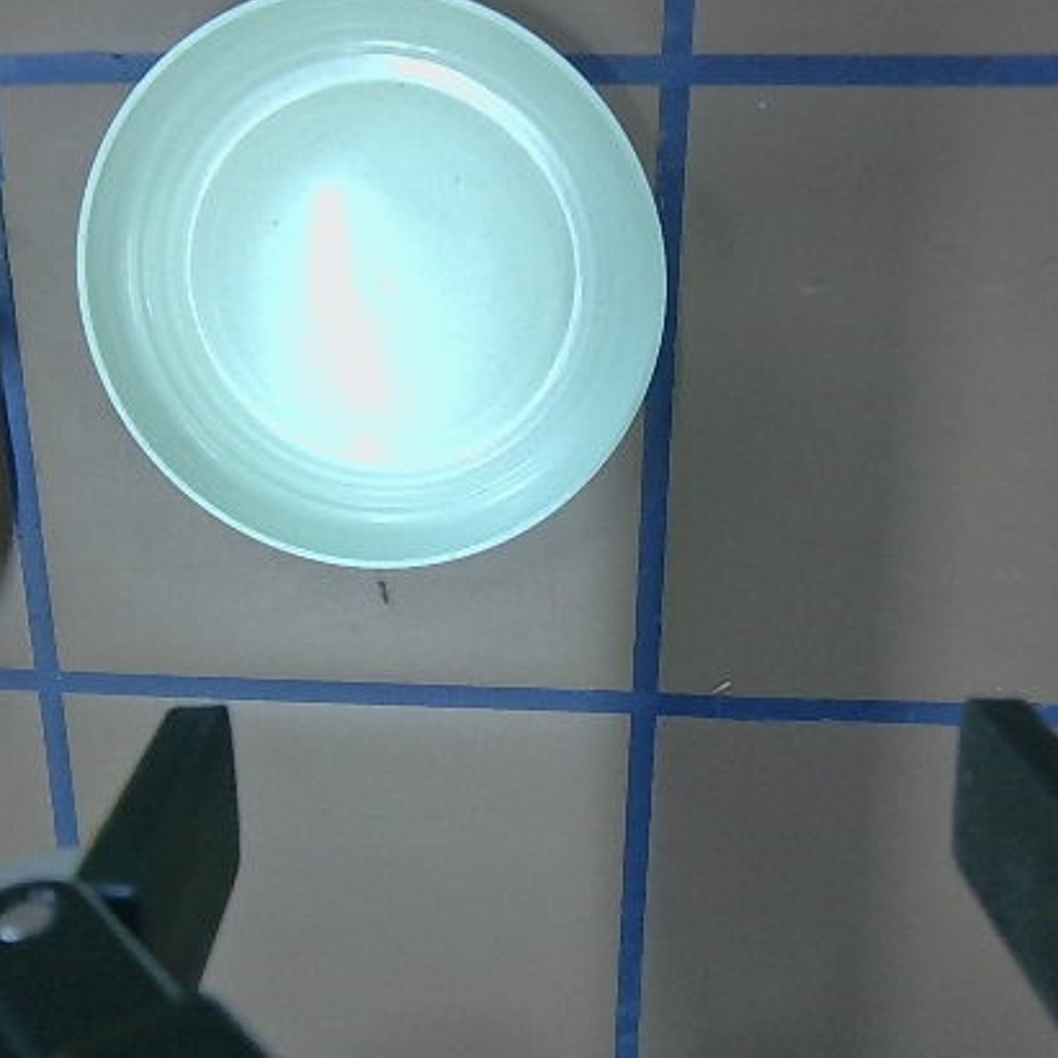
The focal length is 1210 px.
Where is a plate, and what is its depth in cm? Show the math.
Position in the image: (374, 245)
Opposite edges: (78, 274), (662, 274)
Apparent span = 662 - 78 = 584 px
Real span: about 19.5 cm
Depth = focal length * real span / apparent span = 1210 * 19.5 / 584 = 40.4 cm
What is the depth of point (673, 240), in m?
0.41
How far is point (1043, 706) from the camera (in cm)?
45.7
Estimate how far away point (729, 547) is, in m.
0.45
